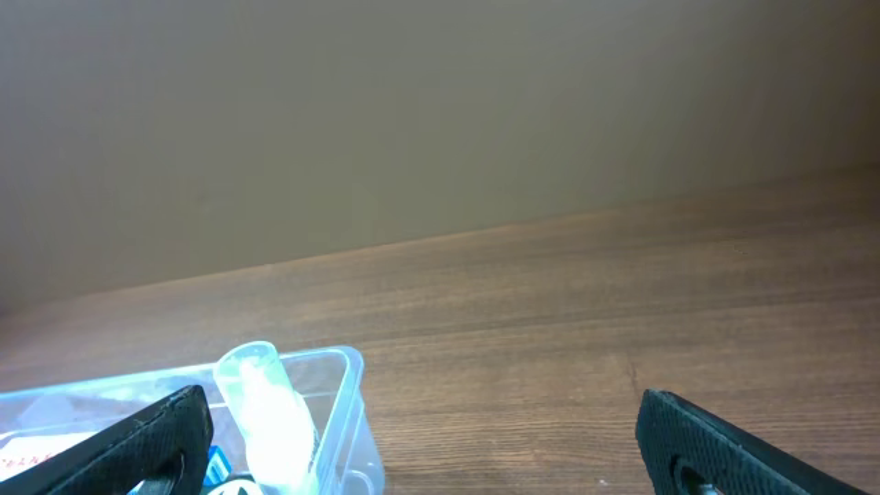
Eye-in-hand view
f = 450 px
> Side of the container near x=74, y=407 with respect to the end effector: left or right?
left
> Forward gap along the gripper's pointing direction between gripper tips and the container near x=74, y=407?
166 mm
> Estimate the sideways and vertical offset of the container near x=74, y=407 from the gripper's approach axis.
260 mm to the left / 166 mm down
